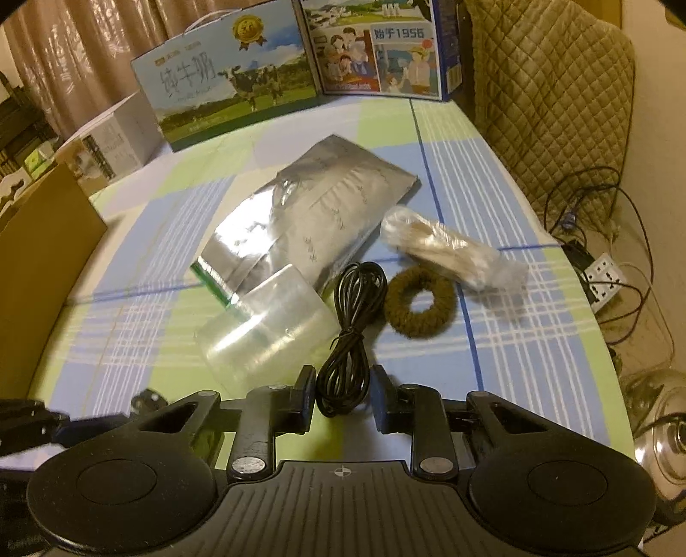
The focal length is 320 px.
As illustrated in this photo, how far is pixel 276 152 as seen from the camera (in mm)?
369

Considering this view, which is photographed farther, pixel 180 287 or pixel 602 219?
pixel 602 219

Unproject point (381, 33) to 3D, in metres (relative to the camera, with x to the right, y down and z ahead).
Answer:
(0.054, -0.373, 0.337)

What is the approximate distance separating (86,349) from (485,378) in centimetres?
33.6

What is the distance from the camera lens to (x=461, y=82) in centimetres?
40.2

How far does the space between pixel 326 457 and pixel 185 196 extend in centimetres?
34.8

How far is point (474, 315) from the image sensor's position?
18.5cm

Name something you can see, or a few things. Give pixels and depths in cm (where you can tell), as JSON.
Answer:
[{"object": "brown hair tie", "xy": [418, 306]}, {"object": "cardboard box", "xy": [34, 266]}, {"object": "silver foil pouch", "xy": [317, 214], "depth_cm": 21.1}, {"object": "kettle", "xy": [665, 433]}, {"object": "coiled black cable", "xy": [350, 343]}]

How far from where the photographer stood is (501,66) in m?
0.392

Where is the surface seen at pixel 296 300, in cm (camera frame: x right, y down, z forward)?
(-2.6, 0.2, 17.9)

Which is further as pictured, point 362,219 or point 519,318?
point 362,219

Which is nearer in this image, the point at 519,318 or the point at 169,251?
the point at 519,318

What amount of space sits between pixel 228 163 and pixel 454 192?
0.951 ft

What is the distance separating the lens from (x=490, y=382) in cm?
15.8

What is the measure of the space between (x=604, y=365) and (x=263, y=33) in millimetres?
537

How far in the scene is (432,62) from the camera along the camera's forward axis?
341 mm

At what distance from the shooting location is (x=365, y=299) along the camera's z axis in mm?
183

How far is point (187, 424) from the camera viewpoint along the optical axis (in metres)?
0.068
